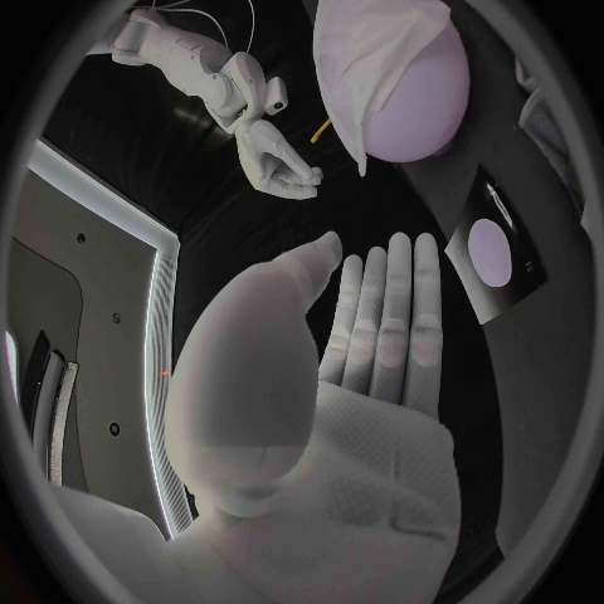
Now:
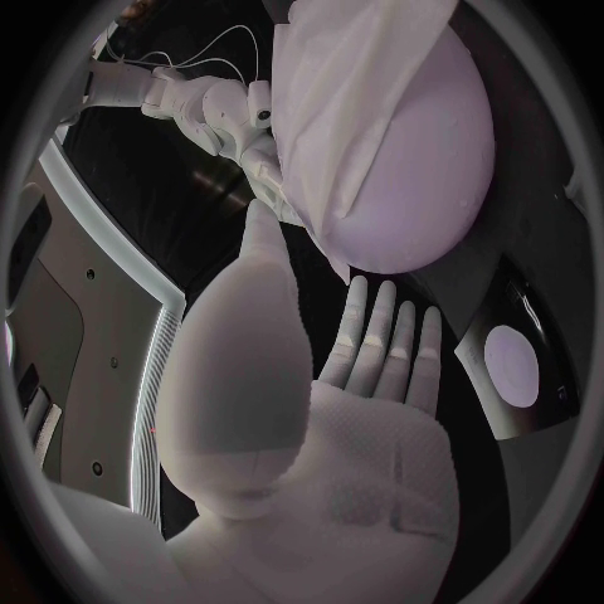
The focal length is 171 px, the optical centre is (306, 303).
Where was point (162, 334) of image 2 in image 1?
[160, 279]
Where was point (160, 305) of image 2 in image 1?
[154, 250]
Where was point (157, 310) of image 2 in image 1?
[152, 256]
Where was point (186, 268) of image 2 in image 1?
[177, 209]
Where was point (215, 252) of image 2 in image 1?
[205, 187]
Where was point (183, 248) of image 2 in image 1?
[171, 189]
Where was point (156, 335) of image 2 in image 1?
[154, 282]
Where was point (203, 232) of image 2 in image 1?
[191, 169]
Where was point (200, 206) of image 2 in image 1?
[186, 144]
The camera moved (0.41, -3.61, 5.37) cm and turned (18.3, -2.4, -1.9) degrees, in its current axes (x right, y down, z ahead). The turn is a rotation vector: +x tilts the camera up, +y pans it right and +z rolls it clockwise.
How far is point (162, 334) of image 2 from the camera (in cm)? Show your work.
In image 1: (160, 279)
Lens distortion: too large to triangulate
Depth by eye ≈ 103.8 cm
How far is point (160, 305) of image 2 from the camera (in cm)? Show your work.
In image 1: (154, 250)
Lens distortion: too large to triangulate
Depth by eye ≈ 107.0 cm
